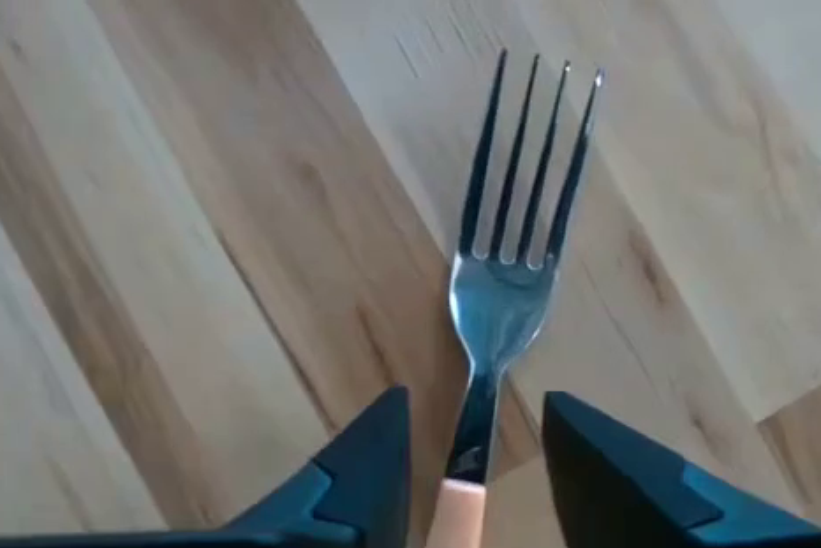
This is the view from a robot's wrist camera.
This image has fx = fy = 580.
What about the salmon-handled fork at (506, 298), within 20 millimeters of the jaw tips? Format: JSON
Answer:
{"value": false}
